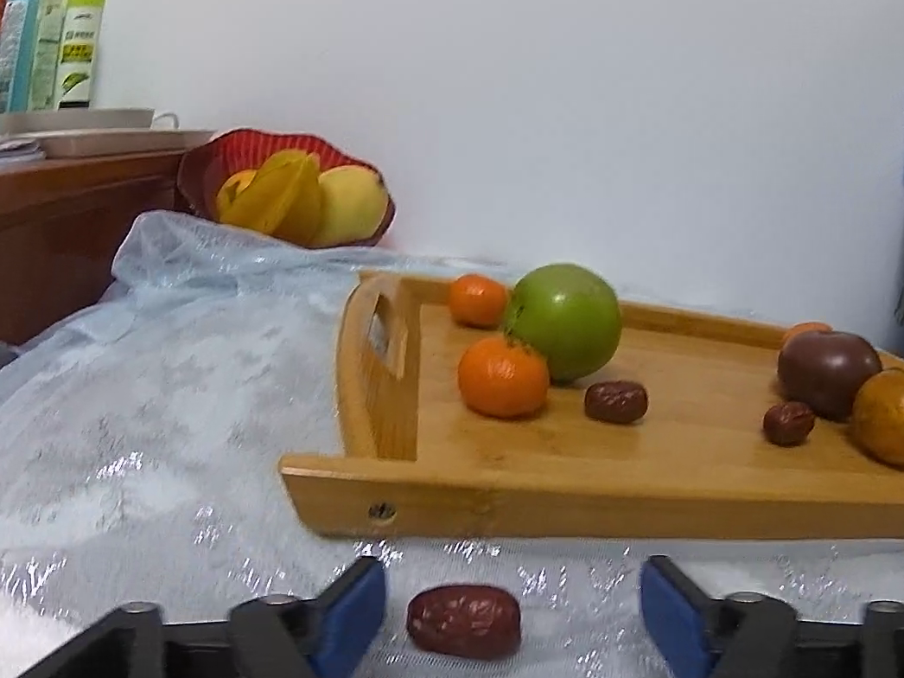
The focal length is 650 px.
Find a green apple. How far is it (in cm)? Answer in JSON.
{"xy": [563, 309], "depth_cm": 30.4}
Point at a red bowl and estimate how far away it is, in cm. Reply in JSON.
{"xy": [245, 149], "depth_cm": 62.0}
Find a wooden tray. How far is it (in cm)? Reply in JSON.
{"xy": [615, 492], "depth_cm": 20.5}
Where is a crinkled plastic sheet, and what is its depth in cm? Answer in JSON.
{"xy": [101, 464], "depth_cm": 21.4}
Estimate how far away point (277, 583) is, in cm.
17.9
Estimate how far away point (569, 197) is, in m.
0.751
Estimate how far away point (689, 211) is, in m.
0.768
